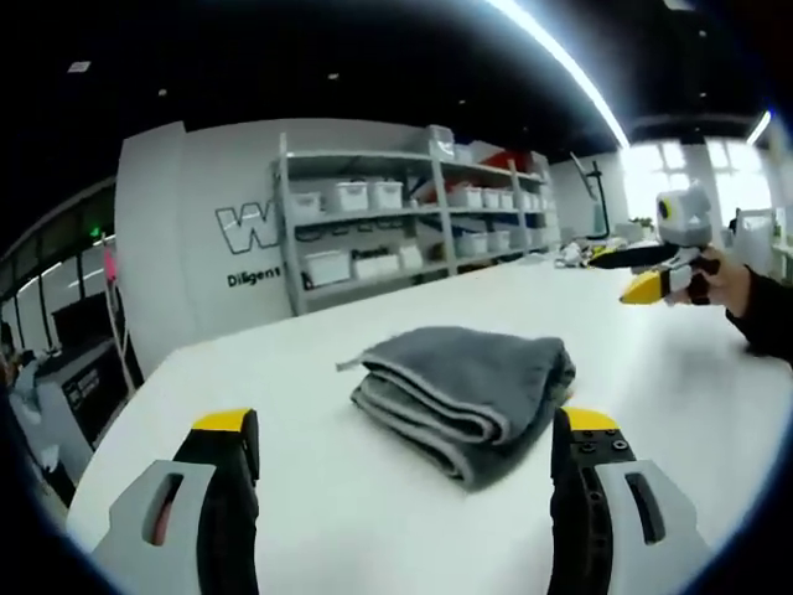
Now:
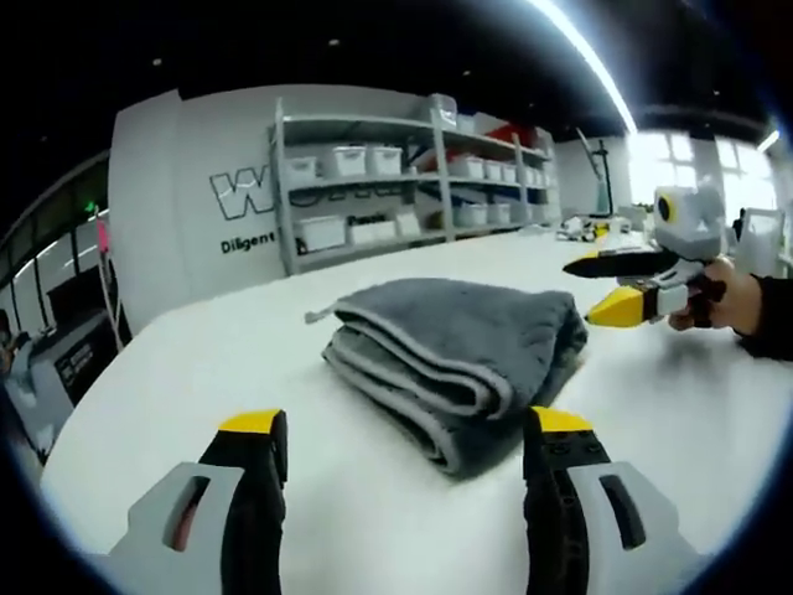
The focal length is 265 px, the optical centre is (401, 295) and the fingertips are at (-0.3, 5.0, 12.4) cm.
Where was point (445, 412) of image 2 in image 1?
[460, 441]
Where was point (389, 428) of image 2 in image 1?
[415, 456]
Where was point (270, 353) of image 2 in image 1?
[300, 397]
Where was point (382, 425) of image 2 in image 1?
[409, 454]
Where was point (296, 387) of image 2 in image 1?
[332, 428]
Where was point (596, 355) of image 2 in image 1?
[590, 380]
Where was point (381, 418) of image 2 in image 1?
[408, 449]
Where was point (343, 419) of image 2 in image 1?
[378, 453]
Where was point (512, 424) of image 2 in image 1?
[512, 447]
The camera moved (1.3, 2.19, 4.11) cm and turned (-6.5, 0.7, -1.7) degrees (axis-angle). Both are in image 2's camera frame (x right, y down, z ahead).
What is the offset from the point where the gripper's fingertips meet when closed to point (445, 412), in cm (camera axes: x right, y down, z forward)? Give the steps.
Same point in image 1: (460, 441)
Lens distortion: too large to triangulate
Estimated depth ~ 13.7 cm
Right of the camera ~ 2.5 cm
Down from the camera ~ 6.5 cm
Offset = (right, down, depth) - fingertips = (2.5, 6.5, 13.7) - (-0.3, 5.0, 12.4) = (2.8, 1.5, 1.3) cm
Would closing now pinch that exact spot? maybe
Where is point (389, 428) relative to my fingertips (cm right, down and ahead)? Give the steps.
Same point in image 1: (415, 456)
Lens distortion: too large to triangulate
Estimated depth ~ 15.9 cm
Right of the camera ~ -0.7 cm
Down from the camera ~ 8.7 cm
Offset = (right, down, depth) - fingertips = (-0.7, 8.7, 15.9) - (-0.3, 5.0, 12.4) = (-0.4, 3.7, 3.5) cm
Would closing now pinch that exact spot? no
